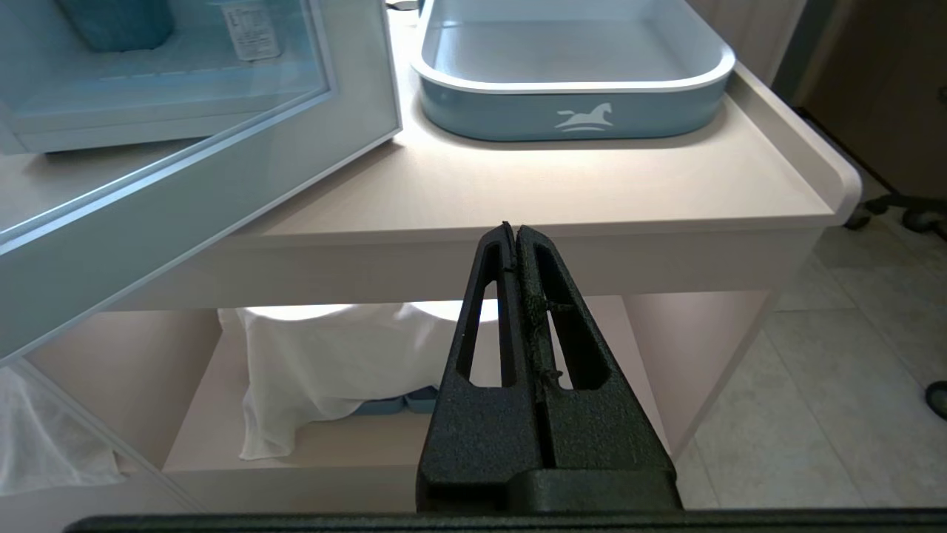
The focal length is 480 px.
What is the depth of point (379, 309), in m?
0.672
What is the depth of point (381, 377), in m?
0.728
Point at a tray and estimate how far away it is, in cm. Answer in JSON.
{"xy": [541, 69], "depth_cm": 61.3}
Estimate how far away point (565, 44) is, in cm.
66.4
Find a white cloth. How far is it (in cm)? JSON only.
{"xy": [54, 456], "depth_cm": 74.0}
